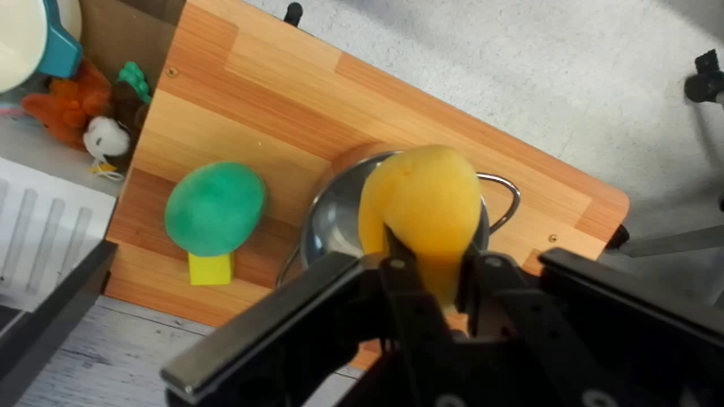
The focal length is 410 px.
Depth check: is the spot at pixel (638, 263) in front of the spot at pixel (362, 96) from the camera's point of view?
no
Could you work out the distance between the spot at pixel (362, 96) and the spot at pixel (341, 117)? In cm, please.
2.2
If you measured straight from the spot at pixel (146, 339) to the spot at pixel (203, 92) with a ruler, what would you get? In cm, please.
20.1
Need depth of the spot at pixel (146, 339) from the camera. In cm, please.
33.3
Say which is nearer to the lens: the spot at pixel (341, 117) or the spot at pixel (446, 219).
spot at pixel (446, 219)
how far apart the spot at pixel (446, 219) and the spot at pixel (111, 174)
In cm, please.
29.9
Depth estimate for the spot at pixel (203, 92), please. In cm, please.
29.2
